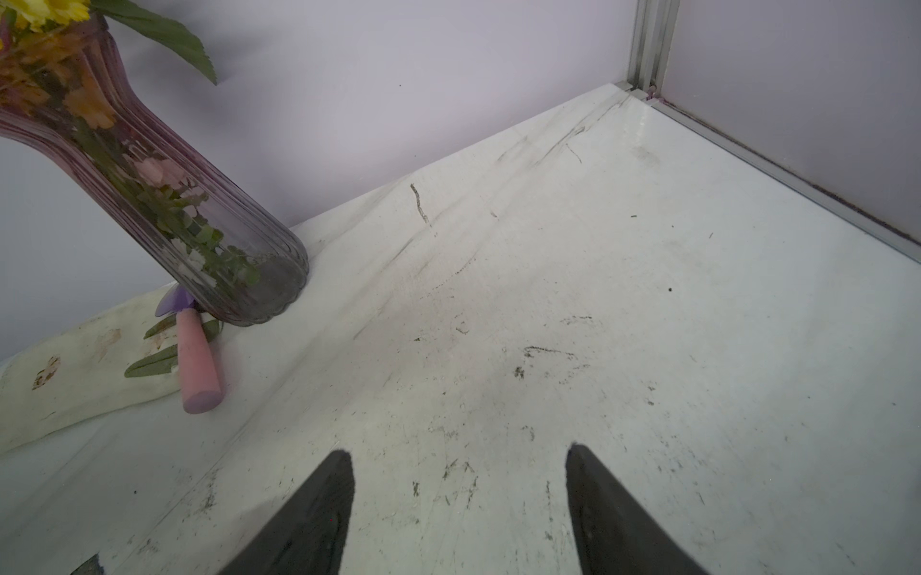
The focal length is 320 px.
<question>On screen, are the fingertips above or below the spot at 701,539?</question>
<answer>Above.</answer>
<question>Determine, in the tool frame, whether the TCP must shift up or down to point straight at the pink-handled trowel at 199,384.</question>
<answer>Down.</answer>
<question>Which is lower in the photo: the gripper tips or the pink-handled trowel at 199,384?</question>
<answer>The gripper tips.</answer>
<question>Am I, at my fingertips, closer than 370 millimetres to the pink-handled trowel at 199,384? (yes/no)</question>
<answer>Yes.</answer>
